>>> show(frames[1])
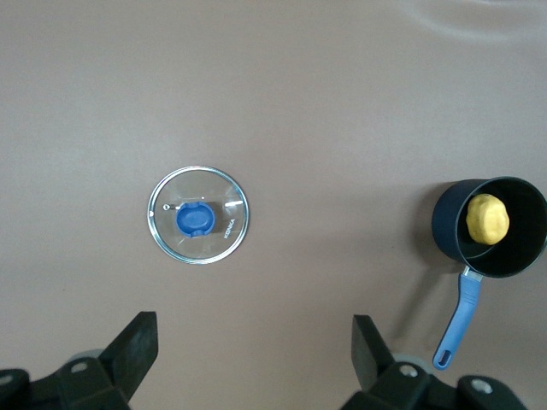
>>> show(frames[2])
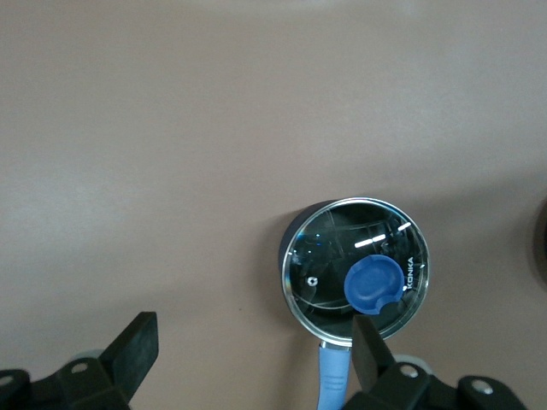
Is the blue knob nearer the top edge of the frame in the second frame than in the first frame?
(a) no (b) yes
a

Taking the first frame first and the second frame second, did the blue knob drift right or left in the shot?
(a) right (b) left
a

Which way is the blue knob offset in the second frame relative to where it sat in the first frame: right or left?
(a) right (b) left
a

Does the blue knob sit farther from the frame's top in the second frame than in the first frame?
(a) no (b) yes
b

